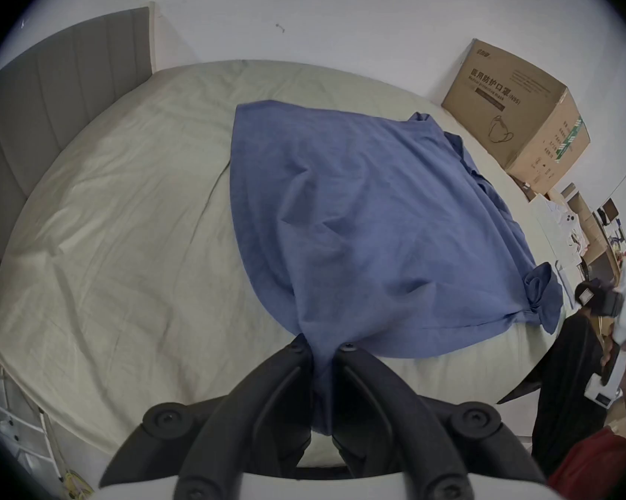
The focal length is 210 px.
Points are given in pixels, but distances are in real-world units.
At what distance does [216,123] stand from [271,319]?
0.351 meters

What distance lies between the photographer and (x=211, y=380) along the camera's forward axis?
136mm

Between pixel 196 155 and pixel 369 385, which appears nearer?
pixel 369 385

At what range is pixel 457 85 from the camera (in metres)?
0.724

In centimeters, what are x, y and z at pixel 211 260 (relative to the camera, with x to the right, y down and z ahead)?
(-9.8, 1.0, 19.0)

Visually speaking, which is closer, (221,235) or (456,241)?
(221,235)

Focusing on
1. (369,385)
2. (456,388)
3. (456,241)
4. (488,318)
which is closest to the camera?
(369,385)

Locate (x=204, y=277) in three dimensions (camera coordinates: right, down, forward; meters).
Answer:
(-0.100, 0.026, 0.179)

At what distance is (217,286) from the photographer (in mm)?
178

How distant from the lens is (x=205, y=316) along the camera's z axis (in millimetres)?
162

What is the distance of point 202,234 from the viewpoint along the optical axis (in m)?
0.202

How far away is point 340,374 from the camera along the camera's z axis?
0.079 m

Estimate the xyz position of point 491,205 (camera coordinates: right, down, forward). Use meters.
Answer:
(0.341, -0.085, 0.304)

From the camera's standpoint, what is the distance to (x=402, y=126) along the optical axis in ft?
1.363

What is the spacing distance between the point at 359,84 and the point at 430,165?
1.808 ft

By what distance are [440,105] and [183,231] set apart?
4.507ft

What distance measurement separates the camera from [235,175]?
0.243 metres

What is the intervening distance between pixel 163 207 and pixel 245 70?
0.645 meters

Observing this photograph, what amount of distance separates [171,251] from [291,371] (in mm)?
181

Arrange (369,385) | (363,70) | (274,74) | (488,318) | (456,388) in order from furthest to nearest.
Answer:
(363,70), (274,74), (488,318), (456,388), (369,385)

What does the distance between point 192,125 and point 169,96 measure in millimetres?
250

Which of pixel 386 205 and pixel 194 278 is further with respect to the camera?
pixel 386 205

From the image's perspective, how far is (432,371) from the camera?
0.167 meters
